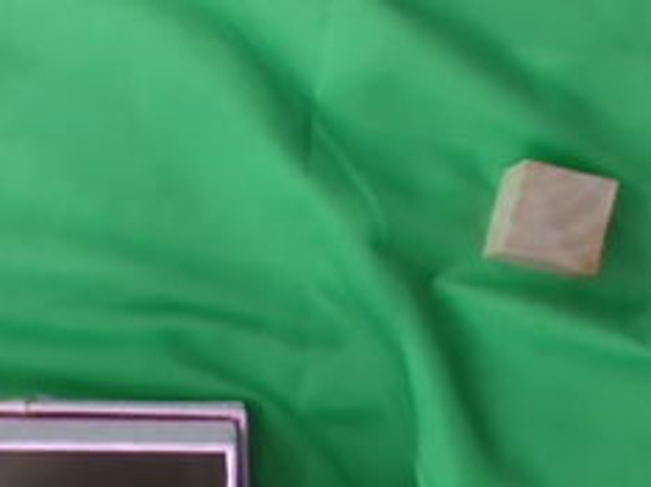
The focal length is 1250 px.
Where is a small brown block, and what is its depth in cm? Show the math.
Location: (552, 207)
Edges: (496, 206), (605, 231)
Size in pixels = sqrt((605 - 496)**2 + (231 - 206)**2) = 112 px
Physical size ~ 3.5 cm
Depth = focal length * physical size / size in pixels = 1250 * 3.5 / 112 = 39.1 cm
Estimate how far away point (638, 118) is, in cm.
42.5
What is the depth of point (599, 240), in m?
0.398
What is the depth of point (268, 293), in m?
0.424
